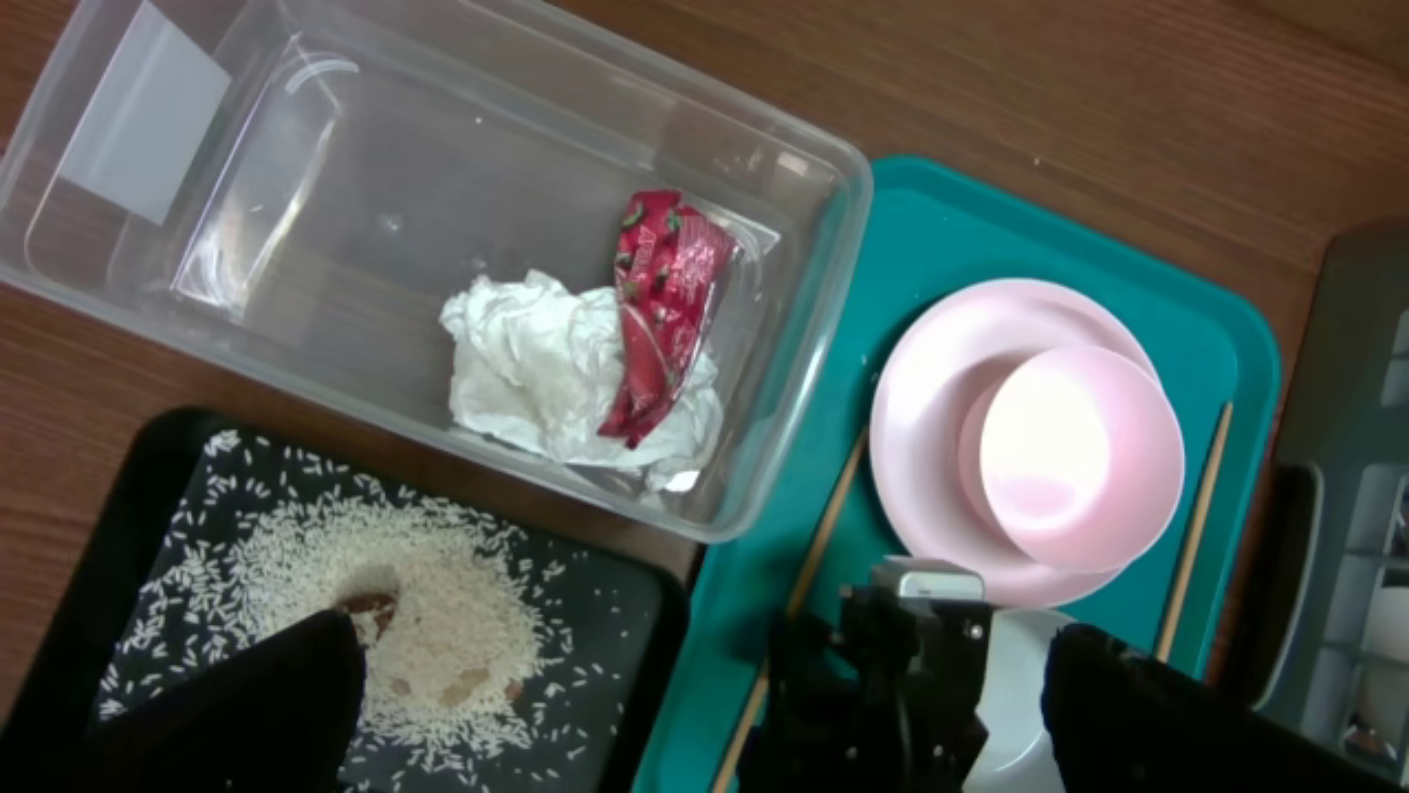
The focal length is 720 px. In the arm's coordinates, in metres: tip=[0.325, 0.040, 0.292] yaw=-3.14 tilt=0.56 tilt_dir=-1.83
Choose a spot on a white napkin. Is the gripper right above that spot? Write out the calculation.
White napkin: at (536, 382)
Spot straight below the gripper: (620, 517)
Offset right in the image ≈ -0.040 m
Offset up in the image ≈ 0.062 m
Image right, in the arm's axes = (cos(yaw), sin(yaw)) = (cos(-3.14), sin(-3.14)) = (-1.000, -0.002)
Image up, in the arm's axes = (-sin(yaw), cos(yaw)) = (0.002, -1.000)
Move = offset right * image right + offset up * image up = -0.040 * (-1.000, -0.002) + 0.062 * (0.002, -1.000) = (0.040, -0.062) m
Goal = tip + move = (0.325, 0.040) + (0.040, -0.062) = (0.365, -0.022) m
Length of the move = sqrt(0.040^2 + (-0.062)^2) = 0.074 m
Lined up (within 0.02 m)? 0.074 >= 0.02, so no
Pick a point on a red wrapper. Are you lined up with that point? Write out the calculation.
Red wrapper: at (672, 245)
Spot straight below the gripper: (620, 517)
Offset right in the image ≈ 0.025 m
Offset up in the image ≈ 0.133 m
Image right, in the arm's axes = (cos(yaw), sin(yaw)) = (cos(-3.14), sin(-3.14)) = (-1.000, -0.002)
Image up, in the arm's axes = (-sin(yaw), cos(yaw)) = (0.002, -1.000)
Move = offset right * image right + offset up * image up = 0.025 * (-1.000, -0.002) + 0.133 * (0.002, -1.000) = (-0.025, -0.133) m
Goal = tip + move = (0.325, 0.040) + (-0.025, -0.133) = (0.300, -0.093) m
Length of the move = sqrt((-0.025)^2 + (-0.133)^2) = 0.135 m
Lined up (within 0.02 m)? 0.135 >= 0.02, so no
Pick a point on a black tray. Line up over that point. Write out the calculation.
Black tray: at (164, 465)
Spot straight below the gripper: (620, 517)
Offset right in the image ≈ -0.223 m
Offset up in the image ≈ 0.019 m
Image right, in the arm's axes = (cos(yaw), sin(yaw)) = (cos(-3.14), sin(-3.14)) = (-1.000, -0.002)
Image up, in the arm's axes = (-sin(yaw), cos(yaw)) = (0.002, -1.000)
Move = offset right * image right + offset up * image up = -0.223 * (-1.000, -0.002) + 0.019 * (0.002, -1.000) = (0.223, -0.019) m
Goal = tip + move = (0.325, 0.040) + (0.223, -0.019) = (0.548, 0.021) m
Length of the move = sqrt(0.223^2 + (-0.019)^2) = 0.224 m
Lined up before the move (within 0.02 m)? 0.224 >= 0.02, so no
